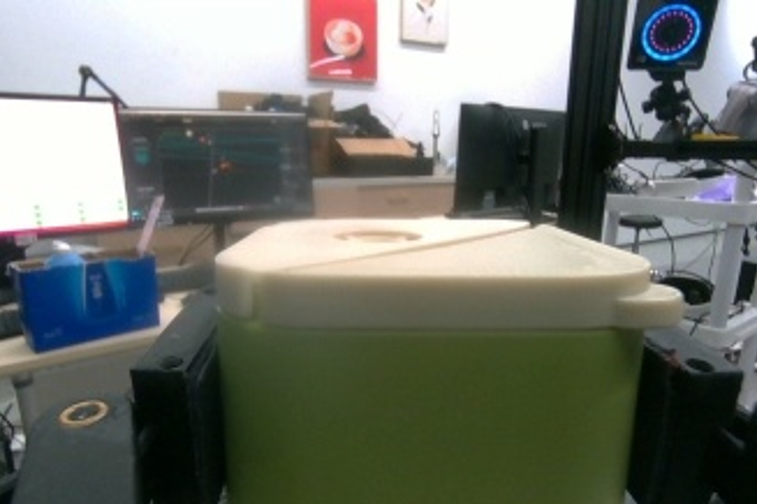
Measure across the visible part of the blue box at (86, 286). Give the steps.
Actual size ≈ 17.0 cm
Endpoints: (80, 257), (97, 338)
Size in pixels = sqrt((97 - 80)^2 + (338 - 257)^2) = 83 px
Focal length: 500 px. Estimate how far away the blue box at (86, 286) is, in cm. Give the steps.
Depth = focal length * actual size / size in pixels = 500 * 17.0 / 83 = 102.4 cm
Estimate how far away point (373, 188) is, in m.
2.73
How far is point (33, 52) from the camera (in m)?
2.35
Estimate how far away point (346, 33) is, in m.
3.03
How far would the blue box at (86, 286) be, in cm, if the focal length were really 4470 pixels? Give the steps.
Depth = focal length * actual size / size in pixels = 4470 * 17.0 / 83 = 915.5 cm
